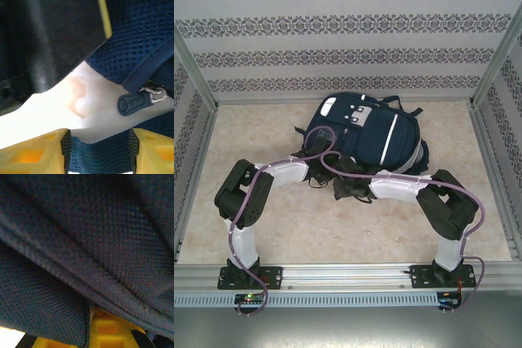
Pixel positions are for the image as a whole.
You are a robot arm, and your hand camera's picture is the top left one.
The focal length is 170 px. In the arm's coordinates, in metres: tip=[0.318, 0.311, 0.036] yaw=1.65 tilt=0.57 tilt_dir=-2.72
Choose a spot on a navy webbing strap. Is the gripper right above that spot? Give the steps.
Navy webbing strap: pixel (99, 155)
Where the gripper would land: (108, 126)
Offset right in the image ≈ -0.006 m
Offset up in the image ≈ -0.020 m
Image right, in the arm's axes = (cos(yaw), sin(yaw)) = (cos(1.65), sin(1.65)) = (-0.079, 0.997)
Image up, in the arm's axes = (-sin(yaw), cos(yaw)) = (-0.997, -0.079)
Move = offset right × image right + offset up × image up = -0.006 × (-0.079, 0.997) + (-0.020) × (-0.997, -0.079) = (0.020, -0.004) m
New position = tip + move = (0.318, 0.311) + (0.020, -0.004) = (0.338, 0.307) m
Distance to move = √(0.020² + (-0.004)²) = 0.02040 m
Lined up (within 0.02 m)? 0.02040 ≥ 0.02, so no
